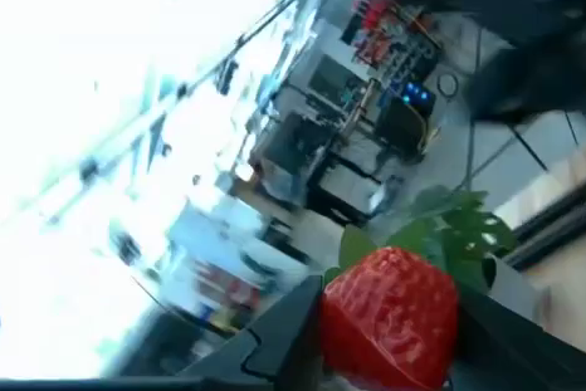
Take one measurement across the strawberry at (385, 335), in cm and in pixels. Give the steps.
Real span ≈ 3.3 cm
Opposite edges: (371, 389), (407, 252)
Span in the image = √((407 − 371)² + (389 − 252)²) = 142 px
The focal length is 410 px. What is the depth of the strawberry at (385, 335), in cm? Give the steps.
Depth = focal length × real span / span in the image = 410 × 3.3 / 142 = 9.5 cm
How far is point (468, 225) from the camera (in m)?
0.457
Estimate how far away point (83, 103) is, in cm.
340.2
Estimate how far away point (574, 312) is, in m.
0.474
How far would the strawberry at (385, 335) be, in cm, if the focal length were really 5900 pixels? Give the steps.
Depth = focal length × real span / span in the image = 5900 × 3.3 / 142 = 137.1 cm
